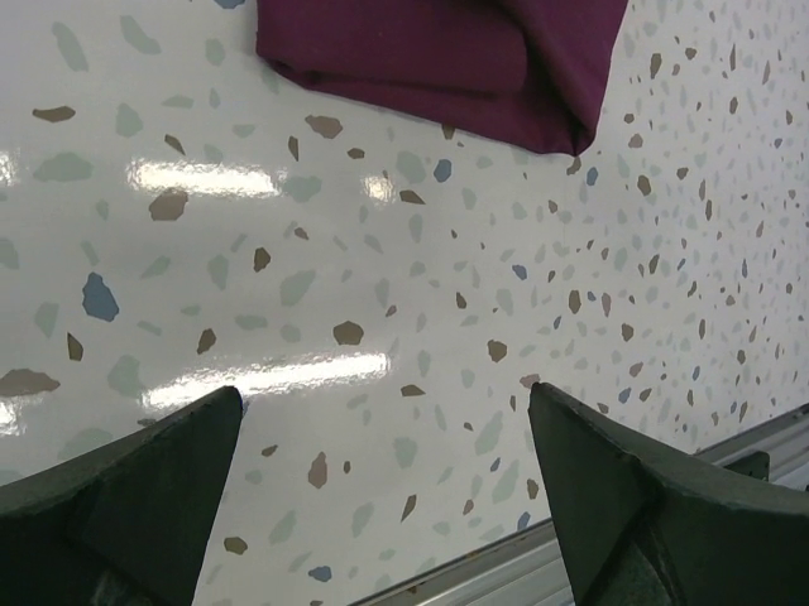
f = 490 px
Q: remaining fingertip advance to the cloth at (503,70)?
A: 20.9 cm forward.
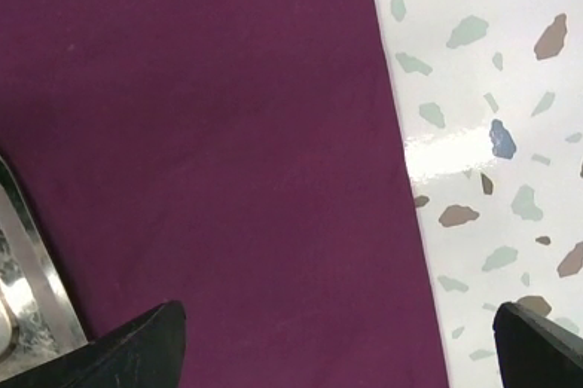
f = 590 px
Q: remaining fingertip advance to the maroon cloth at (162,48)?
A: 15.6 cm forward.
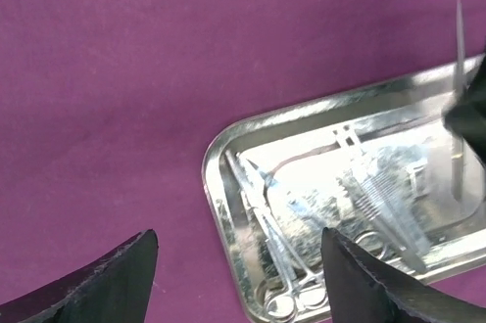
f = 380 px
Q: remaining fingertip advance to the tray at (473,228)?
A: 8.6 cm forward.
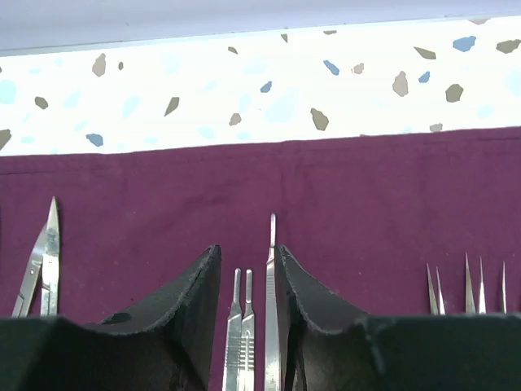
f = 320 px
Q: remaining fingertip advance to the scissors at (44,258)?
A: 4.0 cm forward.
